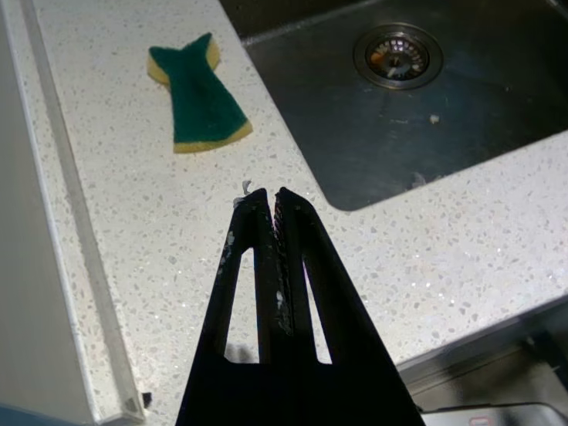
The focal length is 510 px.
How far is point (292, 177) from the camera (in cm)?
32.5
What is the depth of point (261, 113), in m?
0.35
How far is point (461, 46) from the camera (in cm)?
65.4
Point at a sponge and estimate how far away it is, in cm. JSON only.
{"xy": [213, 123], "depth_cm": 32.7}
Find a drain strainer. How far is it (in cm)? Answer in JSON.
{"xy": [398, 52], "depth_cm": 66.0}
